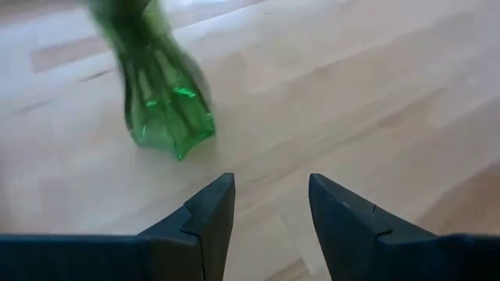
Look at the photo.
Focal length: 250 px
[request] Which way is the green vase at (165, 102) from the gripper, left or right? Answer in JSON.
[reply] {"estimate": "left"}
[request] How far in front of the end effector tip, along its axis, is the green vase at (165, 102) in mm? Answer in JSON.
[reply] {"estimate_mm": 60}
